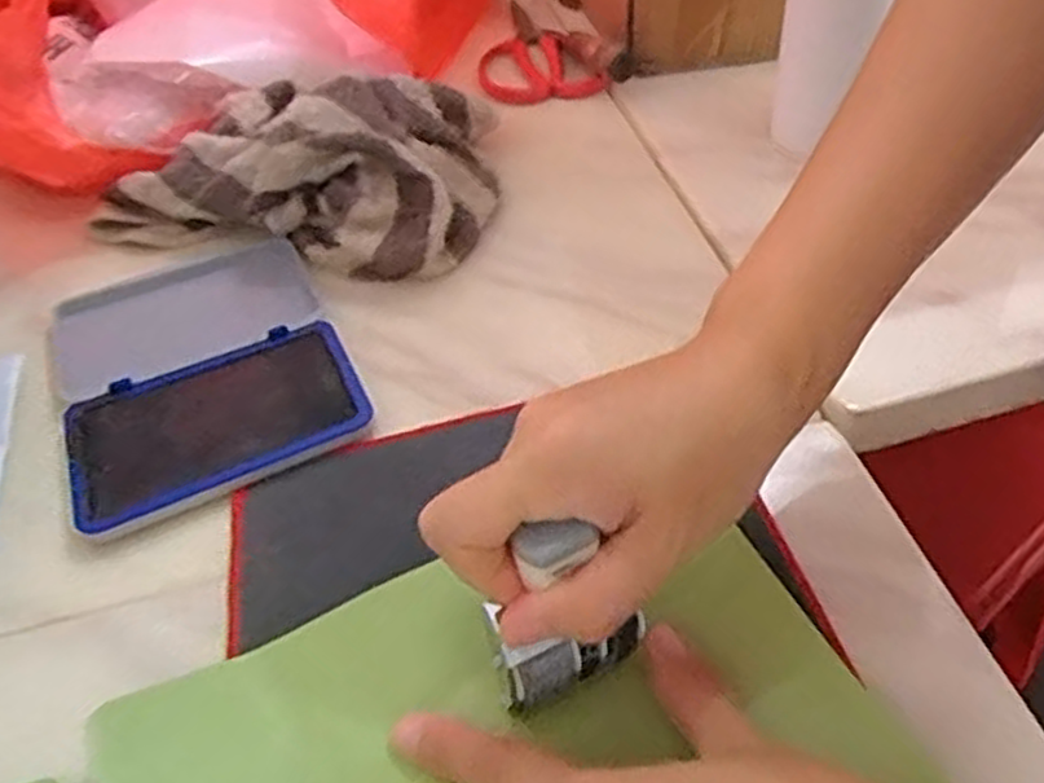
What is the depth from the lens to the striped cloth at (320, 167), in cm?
53.1
